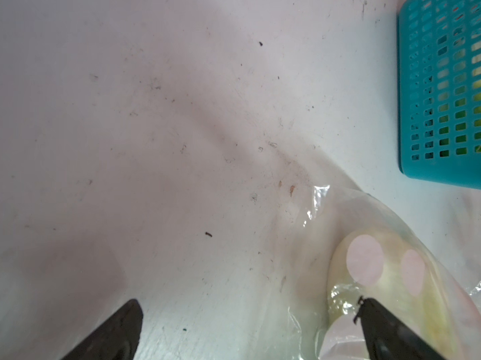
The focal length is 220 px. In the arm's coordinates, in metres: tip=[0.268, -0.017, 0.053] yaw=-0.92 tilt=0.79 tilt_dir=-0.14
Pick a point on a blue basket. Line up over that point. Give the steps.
Blue basket: pixel (473, 35)
Going straight down, the gripper lands at: (207, 282)
Gap right in the picture ≈ 0.219 m
Gap up in the picture ≈ 0.182 m
Picture right, in the arm's axes = (cos(yaw), sin(yaw)) = (cos(-0.92), sin(-0.92)) = (0.606, -0.796)
Picture up, in the arm's axes = (-sin(yaw), cos(yaw)) = (0.796, 0.606)
Move = gap right × picture right + gap up × picture up = 0.219 × (0.606, -0.796) + 0.182 × (0.796, 0.606) = (0.278, -0.064) m
Target = tip + move = (0.268, -0.017) + (0.278, -0.064) = (0.546, -0.081) m
Distance to move = √(0.278² + (-0.064)²) = 0.285 m
Lined up before moving (within 0.02 m)? 0.285 ≥ 0.02, so no
